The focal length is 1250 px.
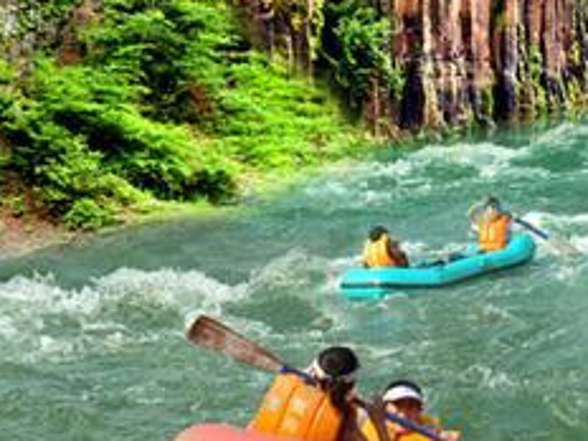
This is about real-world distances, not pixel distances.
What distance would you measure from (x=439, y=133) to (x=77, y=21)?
8976mm

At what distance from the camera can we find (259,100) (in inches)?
835

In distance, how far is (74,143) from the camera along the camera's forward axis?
17.3 metres

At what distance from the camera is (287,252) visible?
51.4 feet

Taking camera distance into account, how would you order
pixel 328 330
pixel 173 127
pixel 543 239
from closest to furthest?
pixel 328 330
pixel 543 239
pixel 173 127

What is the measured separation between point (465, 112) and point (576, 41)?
580 centimetres

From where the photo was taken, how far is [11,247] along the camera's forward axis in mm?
15765

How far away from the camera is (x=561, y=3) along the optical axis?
29.6 meters

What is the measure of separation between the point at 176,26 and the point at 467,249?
746 centimetres

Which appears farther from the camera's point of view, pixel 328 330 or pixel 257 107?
pixel 257 107

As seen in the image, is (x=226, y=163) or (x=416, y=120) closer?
(x=226, y=163)

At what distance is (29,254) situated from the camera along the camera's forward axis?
50.8 ft

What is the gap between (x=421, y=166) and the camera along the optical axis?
2195 centimetres

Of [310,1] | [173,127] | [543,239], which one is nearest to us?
[543,239]

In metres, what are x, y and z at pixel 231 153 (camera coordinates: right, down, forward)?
(-0.97, -1.07, 20.08)

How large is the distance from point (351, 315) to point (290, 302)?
0.78 m

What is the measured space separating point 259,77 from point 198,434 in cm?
1454

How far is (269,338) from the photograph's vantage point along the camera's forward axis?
1213cm

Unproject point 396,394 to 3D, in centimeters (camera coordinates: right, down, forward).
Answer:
(66, 112, 802)

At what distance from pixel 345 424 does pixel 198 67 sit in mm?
13445

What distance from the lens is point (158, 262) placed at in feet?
49.1

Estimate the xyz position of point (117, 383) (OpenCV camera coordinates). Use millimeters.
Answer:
(-1491, 1397, 10907)
